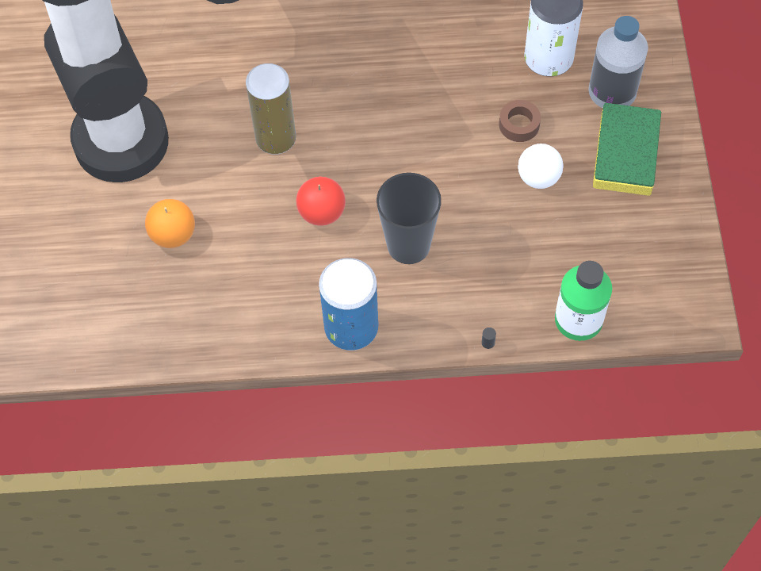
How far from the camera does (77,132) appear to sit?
1840 millimetres

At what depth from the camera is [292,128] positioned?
1831 millimetres

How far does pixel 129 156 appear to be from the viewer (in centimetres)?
182.2

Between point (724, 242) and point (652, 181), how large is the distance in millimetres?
792

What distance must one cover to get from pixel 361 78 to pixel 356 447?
71.9cm

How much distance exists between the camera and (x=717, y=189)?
8.503ft

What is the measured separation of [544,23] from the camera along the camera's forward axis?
1.808m

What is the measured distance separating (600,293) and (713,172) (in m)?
1.042

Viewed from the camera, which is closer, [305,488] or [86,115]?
[305,488]

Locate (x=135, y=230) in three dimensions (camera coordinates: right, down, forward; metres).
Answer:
(-0.309, -0.070, 1.814)

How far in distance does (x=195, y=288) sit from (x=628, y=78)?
60.7cm

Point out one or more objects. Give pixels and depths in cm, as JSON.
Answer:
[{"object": "cup", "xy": [408, 209], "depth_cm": 177.3}, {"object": "sponge", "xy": [627, 149], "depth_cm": 182.2}]

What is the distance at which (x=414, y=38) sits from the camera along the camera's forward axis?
194.1cm

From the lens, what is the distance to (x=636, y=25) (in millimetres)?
1772

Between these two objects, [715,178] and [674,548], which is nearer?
[674,548]

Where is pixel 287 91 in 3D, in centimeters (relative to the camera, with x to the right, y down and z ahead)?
(-11.4, -23.8, 175.8)

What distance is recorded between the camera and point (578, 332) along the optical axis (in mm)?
1714

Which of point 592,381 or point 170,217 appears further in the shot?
point 592,381
